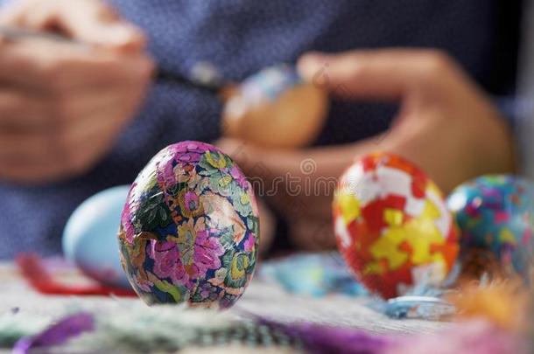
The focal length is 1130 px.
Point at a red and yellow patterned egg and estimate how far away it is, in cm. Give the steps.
Location: (394, 225)
Opposite edges: (361, 158), (422, 282)
Size in the image = √((422 − 361)² + (282 − 158)²) = 138 px
Actual size ≈ 5.2 cm
Distance = focal length × actual size / size in the image = 1130 × 5.2 / 138 = 42.6 cm
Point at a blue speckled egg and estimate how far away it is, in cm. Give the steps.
Location: (97, 237)
Opposite edges: (96, 280), (99, 192)
Size in the image = √((99 − 96)² + (280 − 192)²) = 88 px
Actual size ≈ 3.6 cm
Distance = focal length × actual size / size in the image = 1130 × 3.6 / 88 = 46.2 cm
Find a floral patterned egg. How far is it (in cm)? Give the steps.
Location: (189, 229)
Opposite edges: (187, 302), (193, 142)
Size in the image = √((193 − 187)² + (302 − 142)²) = 160 px
Actual size ≈ 5.5 cm
Distance = focal length × actual size / size in the image = 1130 × 5.5 / 160 = 38.8 cm
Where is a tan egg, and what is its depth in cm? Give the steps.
Location: (275, 109)
Opposite edges: (223, 111), (327, 107)
Size in the image = √((327 − 223)² + (111 − 107)²) = 104 px
Actual size ≈ 5.5 cm
Distance = focal length × actual size / size in the image = 1130 × 5.5 / 104 = 59.8 cm
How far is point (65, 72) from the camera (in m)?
0.600
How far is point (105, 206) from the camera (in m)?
0.467
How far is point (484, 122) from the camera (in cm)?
60.9
